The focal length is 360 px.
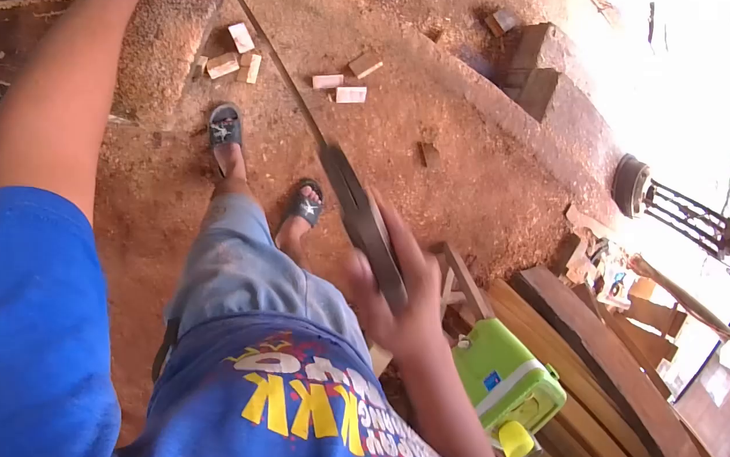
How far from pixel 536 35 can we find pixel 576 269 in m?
1.375

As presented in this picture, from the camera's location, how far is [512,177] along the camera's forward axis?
1446mm

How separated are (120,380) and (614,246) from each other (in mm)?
2747

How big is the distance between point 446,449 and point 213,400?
27.1cm

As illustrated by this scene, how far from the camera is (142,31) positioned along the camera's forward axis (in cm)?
37.0

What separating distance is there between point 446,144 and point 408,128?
0.170 metres

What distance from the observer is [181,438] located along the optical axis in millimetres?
137

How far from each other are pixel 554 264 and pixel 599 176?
23.42 inches

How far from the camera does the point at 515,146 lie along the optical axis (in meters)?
1.355

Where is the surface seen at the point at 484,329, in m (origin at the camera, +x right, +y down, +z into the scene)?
(0.393, 0.309, 1.052)

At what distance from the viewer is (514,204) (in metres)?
1.486

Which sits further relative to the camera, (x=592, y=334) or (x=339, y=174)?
(x=592, y=334)

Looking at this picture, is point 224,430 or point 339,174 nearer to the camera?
point 224,430

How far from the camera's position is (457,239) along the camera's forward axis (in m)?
1.479

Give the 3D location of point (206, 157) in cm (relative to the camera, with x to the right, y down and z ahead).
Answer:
(-53.8, -25.2, 112.0)

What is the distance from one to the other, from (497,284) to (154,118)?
1530mm

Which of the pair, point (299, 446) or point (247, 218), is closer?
point (299, 446)

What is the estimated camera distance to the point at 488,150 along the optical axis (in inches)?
53.90

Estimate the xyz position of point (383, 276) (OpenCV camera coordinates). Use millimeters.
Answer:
(15, 38, 288)

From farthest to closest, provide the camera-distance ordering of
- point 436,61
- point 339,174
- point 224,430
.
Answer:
point 436,61 → point 339,174 → point 224,430

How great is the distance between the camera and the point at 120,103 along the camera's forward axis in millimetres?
392

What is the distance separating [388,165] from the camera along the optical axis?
1288 mm

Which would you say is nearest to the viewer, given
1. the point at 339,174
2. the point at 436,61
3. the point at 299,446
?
the point at 299,446
